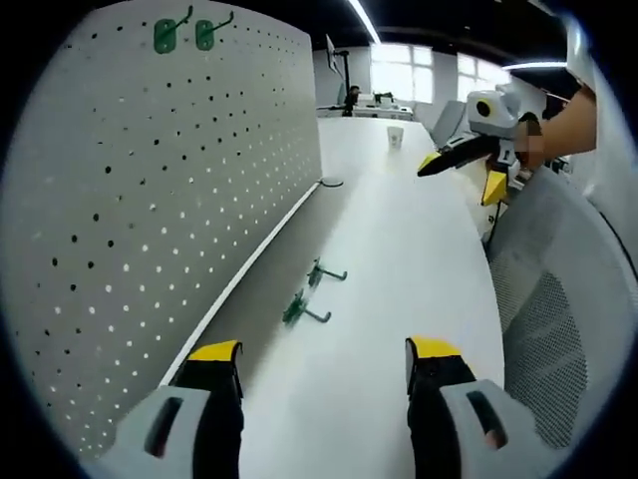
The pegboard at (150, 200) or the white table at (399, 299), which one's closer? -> The pegboard.
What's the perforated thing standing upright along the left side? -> a white pegboard panel
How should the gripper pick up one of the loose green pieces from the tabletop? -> pinch it gently by the stem
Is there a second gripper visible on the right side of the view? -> Yes, there's another one with yellow tips on the right.
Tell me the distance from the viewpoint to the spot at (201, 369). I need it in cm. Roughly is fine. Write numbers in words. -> Seven centimetres.
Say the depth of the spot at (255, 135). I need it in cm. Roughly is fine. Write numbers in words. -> Twenty-five centimetres.
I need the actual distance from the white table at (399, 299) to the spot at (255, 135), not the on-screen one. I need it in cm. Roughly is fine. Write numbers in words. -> Twenty-eight centimetres.
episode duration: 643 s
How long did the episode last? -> 643 s
